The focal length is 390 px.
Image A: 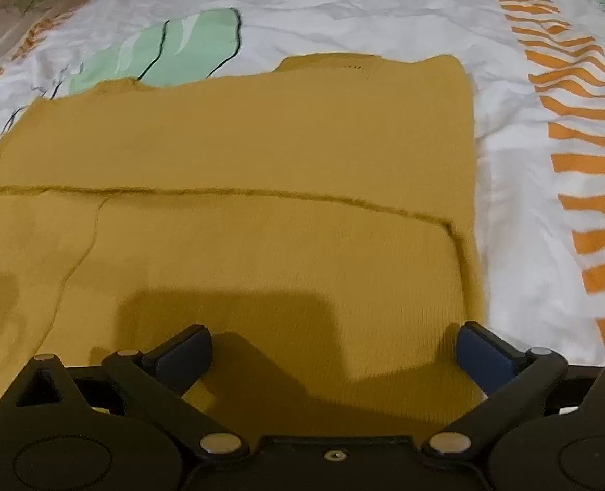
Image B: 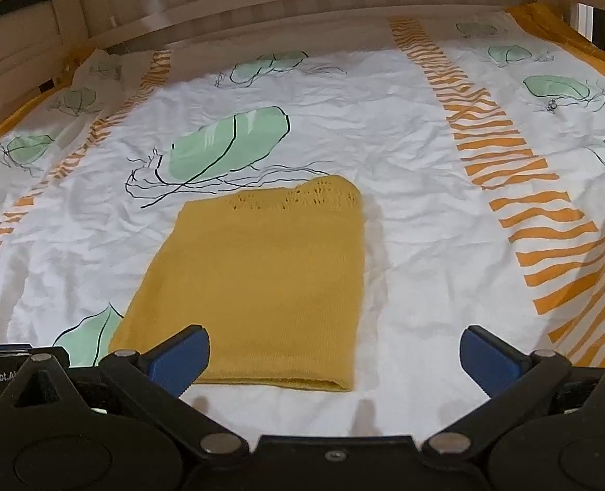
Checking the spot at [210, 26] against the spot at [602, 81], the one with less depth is the spot at [602, 81].
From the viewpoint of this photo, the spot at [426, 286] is 11.5 in away.
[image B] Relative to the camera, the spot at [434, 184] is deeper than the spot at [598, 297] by 7.1 in.
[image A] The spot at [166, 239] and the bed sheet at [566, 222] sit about 7.8 in from each other.
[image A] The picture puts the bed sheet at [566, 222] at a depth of 6.4 in.
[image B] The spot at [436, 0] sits 42.8 in from the camera.
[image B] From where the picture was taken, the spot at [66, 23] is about 46.4 in away.
